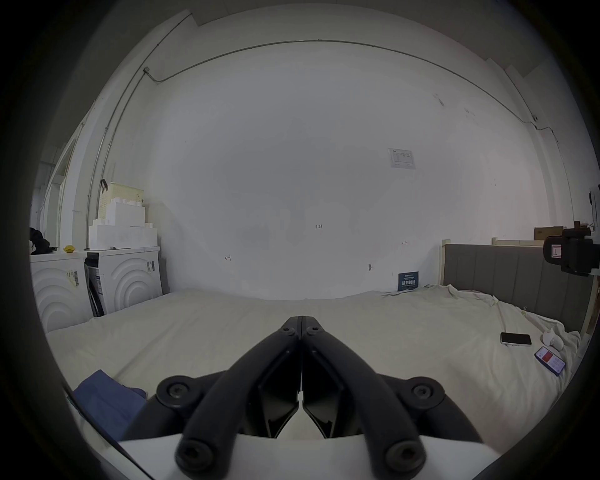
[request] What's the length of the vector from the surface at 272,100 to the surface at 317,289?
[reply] 1518 millimeters
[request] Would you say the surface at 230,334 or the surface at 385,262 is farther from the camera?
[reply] the surface at 385,262
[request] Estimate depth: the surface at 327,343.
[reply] 77 millimeters
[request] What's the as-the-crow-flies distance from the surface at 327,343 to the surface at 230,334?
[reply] 672 millimeters
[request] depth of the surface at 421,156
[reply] 1096 millimeters
